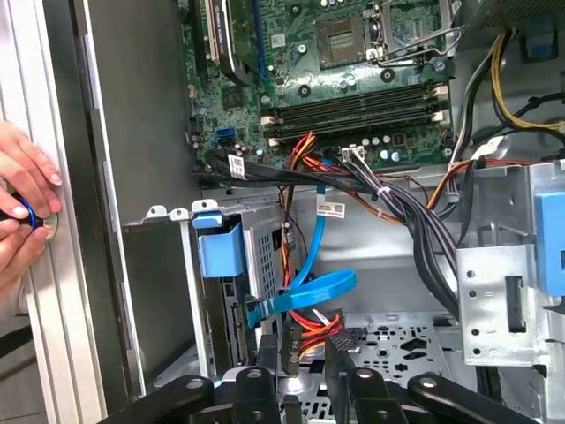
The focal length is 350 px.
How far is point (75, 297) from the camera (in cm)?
44.8
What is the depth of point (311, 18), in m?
0.320
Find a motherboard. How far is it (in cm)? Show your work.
Pixel: (351, 72)
Edge pixels: (188, 84), (448, 84)
Span in the image = 448 − 188 = 260 px
Real span ≈ 24.3 cm
Depth = focal length × real span / span in the image = 350 × 24.3 / 260 = 32.7 cm
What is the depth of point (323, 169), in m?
0.282
